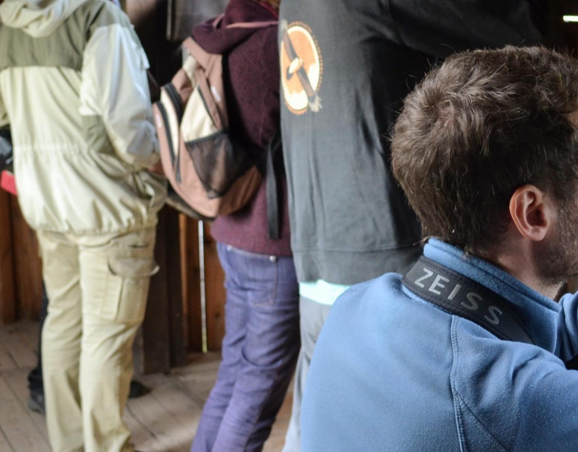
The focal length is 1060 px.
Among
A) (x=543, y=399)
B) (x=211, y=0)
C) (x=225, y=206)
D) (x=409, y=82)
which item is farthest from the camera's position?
(x=211, y=0)

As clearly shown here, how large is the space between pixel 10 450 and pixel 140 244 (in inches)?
37.7

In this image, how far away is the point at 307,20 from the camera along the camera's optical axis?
2326 mm

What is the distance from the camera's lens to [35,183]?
3.44 metres

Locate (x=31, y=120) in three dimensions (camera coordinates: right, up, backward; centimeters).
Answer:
(-83, 34, -346)

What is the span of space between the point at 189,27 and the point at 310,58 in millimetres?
1891

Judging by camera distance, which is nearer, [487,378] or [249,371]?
[487,378]

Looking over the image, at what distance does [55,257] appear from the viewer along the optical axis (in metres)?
3.56

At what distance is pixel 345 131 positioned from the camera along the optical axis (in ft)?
7.48

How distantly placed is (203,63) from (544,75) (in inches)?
68.8

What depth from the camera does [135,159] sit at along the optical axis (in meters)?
3.39

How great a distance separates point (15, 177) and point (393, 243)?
174 centimetres

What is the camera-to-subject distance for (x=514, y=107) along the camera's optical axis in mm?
1198

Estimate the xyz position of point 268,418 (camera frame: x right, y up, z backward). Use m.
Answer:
(-0.05, -0.53, -3.00)

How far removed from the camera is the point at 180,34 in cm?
417

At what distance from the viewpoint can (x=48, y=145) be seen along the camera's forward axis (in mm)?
3445

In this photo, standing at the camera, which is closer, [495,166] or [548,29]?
[495,166]

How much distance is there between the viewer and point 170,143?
118 inches

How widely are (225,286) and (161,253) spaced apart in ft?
4.66

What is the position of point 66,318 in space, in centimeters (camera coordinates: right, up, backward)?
(-73, -30, -358)

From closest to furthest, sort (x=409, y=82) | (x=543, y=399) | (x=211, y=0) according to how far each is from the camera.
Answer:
(x=543, y=399), (x=409, y=82), (x=211, y=0)

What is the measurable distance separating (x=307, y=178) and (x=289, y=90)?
9.0 inches

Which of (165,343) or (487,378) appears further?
(165,343)
